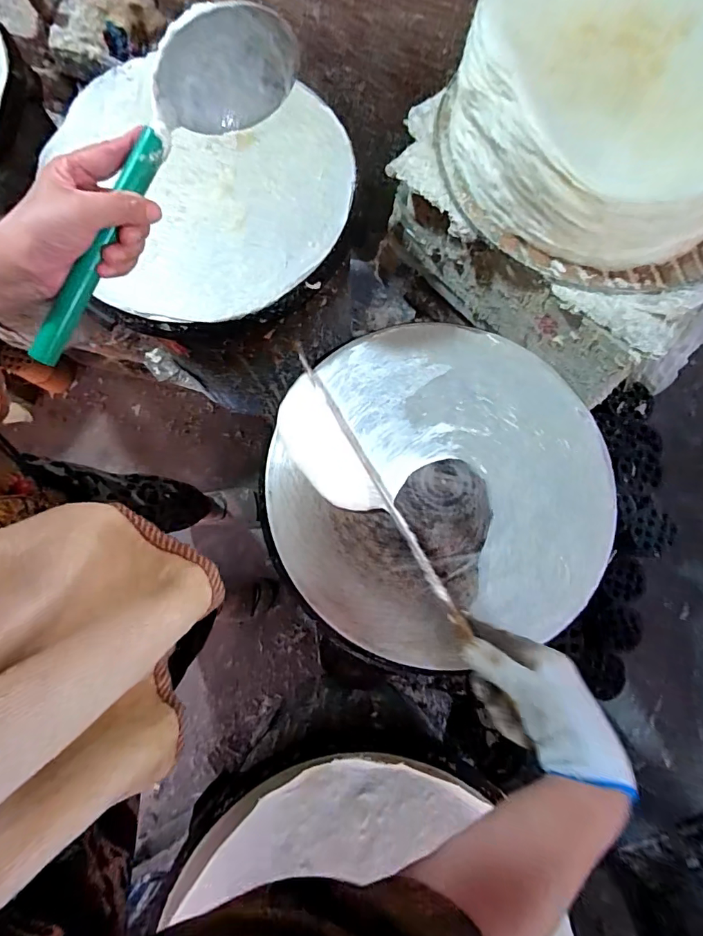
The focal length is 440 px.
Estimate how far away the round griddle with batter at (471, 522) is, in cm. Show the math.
Edge pixels: (265, 499), (617, 499)
True span ≈ 38.8 cm
Apparent span = 617 - 265 = 352 px
Depth = focal length × true span / apparent span = 440 × 38.8 / 352 = 48.5 cm
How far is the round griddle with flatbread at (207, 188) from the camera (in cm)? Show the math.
Edge pixels: (39, 164), (355, 164)
True span ≈ 42.6 cm
Apparent span = 355 - 39 = 316 px
Depth = focal length × true span / apparent span = 440 × 42.6 / 316 = 59.3 cm
